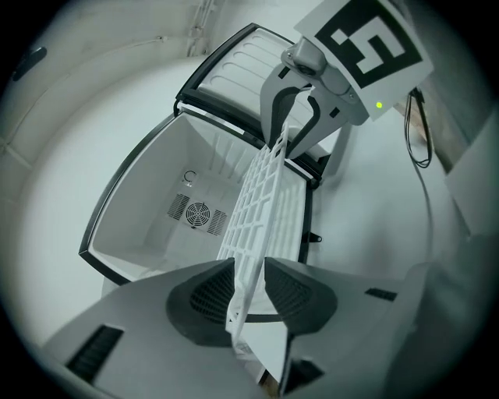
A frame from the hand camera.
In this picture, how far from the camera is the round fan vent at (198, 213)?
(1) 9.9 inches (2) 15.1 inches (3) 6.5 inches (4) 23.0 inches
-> (2)
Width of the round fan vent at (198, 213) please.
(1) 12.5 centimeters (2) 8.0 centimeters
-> (2)
